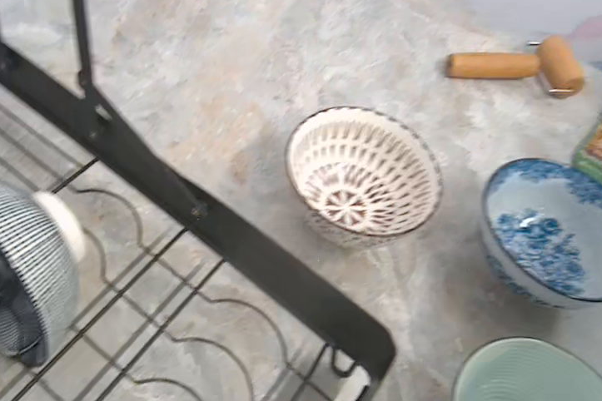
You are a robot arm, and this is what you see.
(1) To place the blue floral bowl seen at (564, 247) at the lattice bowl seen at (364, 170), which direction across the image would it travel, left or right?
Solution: left
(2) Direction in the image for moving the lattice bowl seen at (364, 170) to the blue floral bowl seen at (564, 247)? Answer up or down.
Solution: down
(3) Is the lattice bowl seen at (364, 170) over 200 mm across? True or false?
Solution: false
